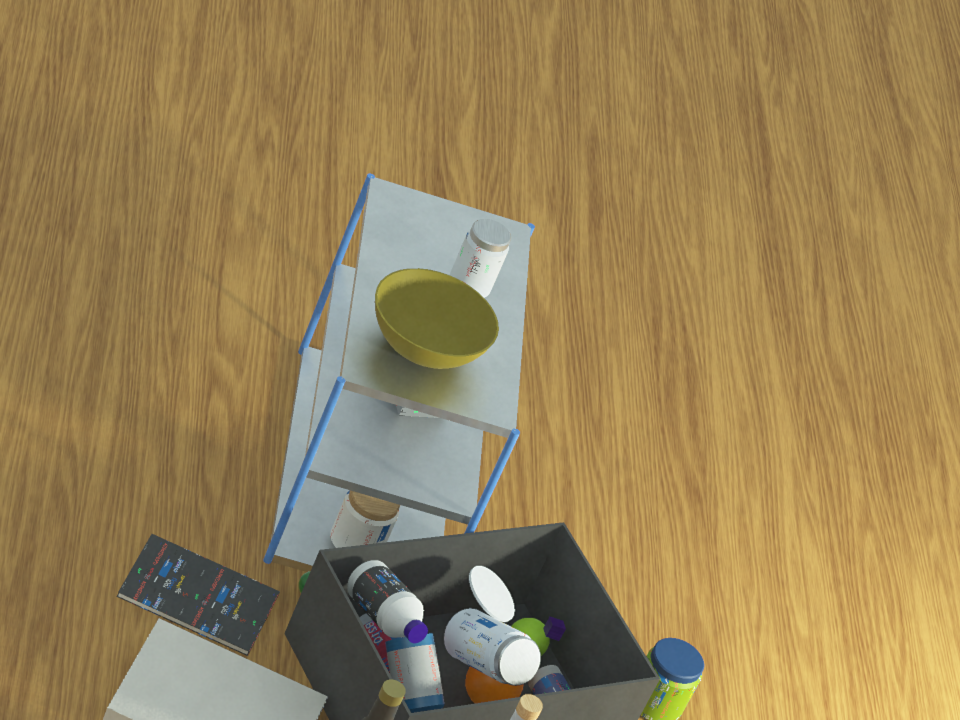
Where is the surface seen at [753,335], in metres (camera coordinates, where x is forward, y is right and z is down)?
(5.099, 0.463, -0.041)

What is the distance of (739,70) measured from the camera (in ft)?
18.774

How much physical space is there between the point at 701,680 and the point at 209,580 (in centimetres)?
74.8

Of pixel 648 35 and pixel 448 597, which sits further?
pixel 648 35

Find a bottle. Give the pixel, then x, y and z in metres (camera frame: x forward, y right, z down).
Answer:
(387,601), at (4.055, -0.125, 0.325)

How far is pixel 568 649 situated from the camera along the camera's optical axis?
14.154ft

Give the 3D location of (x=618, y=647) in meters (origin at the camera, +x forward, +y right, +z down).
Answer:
(4.206, 0.193, 0.402)

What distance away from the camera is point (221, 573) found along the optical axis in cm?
423.6

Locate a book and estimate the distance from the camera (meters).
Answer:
(198,594), 4.190 meters

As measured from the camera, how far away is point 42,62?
5.009 metres

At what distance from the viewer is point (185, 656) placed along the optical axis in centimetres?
406.3

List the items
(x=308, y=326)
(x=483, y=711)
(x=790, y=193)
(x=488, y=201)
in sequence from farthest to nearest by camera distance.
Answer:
(x=790, y=193), (x=488, y=201), (x=308, y=326), (x=483, y=711)

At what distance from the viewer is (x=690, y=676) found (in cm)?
426.0

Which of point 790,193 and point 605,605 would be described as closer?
point 605,605

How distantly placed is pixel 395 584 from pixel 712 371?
3.516ft

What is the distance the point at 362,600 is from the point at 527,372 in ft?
2.702

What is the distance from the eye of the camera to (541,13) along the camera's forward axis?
5640mm

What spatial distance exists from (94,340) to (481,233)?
662mm

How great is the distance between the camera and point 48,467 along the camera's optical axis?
4294 millimetres
